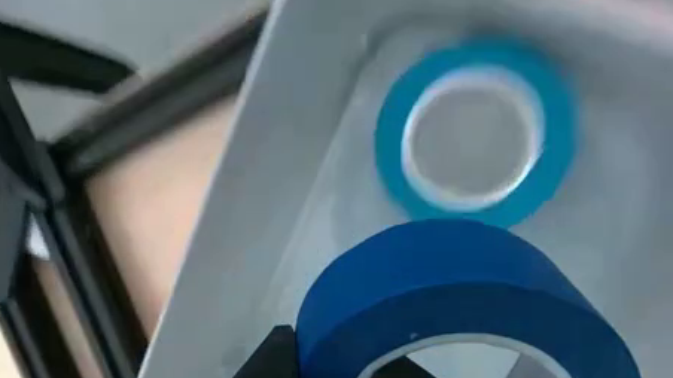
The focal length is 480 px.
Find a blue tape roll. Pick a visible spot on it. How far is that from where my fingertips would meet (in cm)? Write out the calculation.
Where the fingertips would meet: at (318, 343), depth ≈ 11.0 cm
Blue tape roll: at (486, 52), depth ≈ 15.1 cm
Forward = object depth - fingertip depth = 15.1 - 11.0 = 4.1 cm
Right of the fingertips ≈ 5.7 cm
Down from the fingertips ≈ -8.4 cm
Straight-line distance = √(forward² + right² + down²) = √(4.1² + 5.7² + (-8.4)²) = 10.9 cm
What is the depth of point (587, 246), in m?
0.17
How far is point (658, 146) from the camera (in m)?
0.16
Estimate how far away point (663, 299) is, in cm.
16.6
